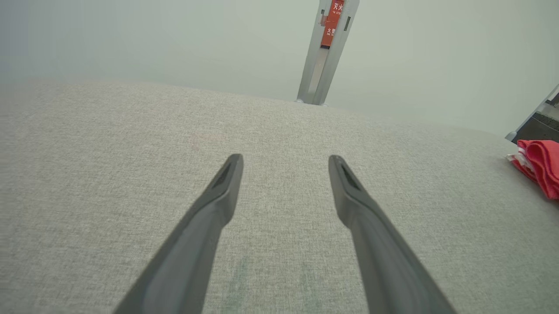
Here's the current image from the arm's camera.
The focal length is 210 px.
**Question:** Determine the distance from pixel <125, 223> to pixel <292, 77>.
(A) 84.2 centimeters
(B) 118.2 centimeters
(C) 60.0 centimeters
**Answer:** (C) 60.0 centimeters

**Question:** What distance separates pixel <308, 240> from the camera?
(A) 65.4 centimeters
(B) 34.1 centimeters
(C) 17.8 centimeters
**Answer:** (C) 17.8 centimeters

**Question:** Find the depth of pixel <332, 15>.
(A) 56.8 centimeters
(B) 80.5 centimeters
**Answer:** (A) 56.8 centimeters

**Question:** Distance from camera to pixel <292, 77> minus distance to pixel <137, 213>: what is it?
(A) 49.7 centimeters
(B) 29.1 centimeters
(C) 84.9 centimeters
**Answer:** (A) 49.7 centimeters

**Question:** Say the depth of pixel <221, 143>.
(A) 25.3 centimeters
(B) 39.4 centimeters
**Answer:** (A) 25.3 centimeters

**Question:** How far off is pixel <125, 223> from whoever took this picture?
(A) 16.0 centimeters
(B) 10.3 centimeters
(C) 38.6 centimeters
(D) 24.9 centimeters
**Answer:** (A) 16.0 centimeters

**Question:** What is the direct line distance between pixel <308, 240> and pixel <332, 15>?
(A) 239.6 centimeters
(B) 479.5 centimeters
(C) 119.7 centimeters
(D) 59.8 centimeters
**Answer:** (D) 59.8 centimeters

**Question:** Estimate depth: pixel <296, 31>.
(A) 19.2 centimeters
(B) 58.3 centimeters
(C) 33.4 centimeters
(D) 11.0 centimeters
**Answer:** (B) 58.3 centimeters

